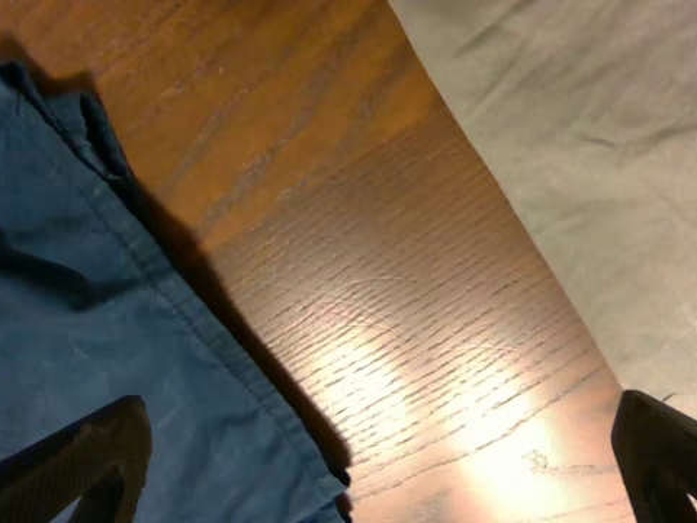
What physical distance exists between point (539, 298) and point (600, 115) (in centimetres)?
8.4

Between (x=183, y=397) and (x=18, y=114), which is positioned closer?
(x=18, y=114)

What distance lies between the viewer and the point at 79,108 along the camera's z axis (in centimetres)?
20.7

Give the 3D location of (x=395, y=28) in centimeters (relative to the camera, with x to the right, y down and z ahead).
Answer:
(1.9, -9.2, 18.5)

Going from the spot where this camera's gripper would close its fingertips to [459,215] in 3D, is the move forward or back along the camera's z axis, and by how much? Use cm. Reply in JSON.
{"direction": "forward", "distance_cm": 11.2}

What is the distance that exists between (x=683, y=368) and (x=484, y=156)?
0.147m

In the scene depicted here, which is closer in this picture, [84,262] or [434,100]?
[434,100]

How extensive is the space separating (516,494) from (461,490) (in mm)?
31

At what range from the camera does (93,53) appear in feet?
0.652

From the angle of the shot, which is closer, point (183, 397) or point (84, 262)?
point (84, 262)

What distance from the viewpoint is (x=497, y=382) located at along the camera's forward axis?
0.763 ft

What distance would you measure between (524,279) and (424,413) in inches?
3.41

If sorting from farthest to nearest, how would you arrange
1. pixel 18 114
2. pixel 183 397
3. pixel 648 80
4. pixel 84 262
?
pixel 183 397 > pixel 84 262 > pixel 18 114 > pixel 648 80

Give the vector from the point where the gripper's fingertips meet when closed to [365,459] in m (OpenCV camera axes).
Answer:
(0.004, 0.073, 0.160)

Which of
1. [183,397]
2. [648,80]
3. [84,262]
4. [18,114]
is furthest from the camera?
[183,397]

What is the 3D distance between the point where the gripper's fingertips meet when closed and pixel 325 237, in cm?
13.0

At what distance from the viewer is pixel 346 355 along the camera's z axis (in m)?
0.234

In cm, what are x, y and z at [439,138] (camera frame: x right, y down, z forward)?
(3.9, -5.2, 19.7)

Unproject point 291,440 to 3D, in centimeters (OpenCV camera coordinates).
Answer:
(-3.0, 9.5, 25.2)

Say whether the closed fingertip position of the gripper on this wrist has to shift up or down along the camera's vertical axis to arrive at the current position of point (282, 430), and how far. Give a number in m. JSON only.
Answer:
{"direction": "down", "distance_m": 0.055}

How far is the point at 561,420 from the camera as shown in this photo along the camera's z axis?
0.775 feet

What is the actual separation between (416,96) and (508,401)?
15.6 cm

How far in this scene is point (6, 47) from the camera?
201 millimetres

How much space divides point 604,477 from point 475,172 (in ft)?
0.600

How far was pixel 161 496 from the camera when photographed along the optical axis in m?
0.275

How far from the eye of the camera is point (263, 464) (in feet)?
0.853

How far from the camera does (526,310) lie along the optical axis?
0.717 ft
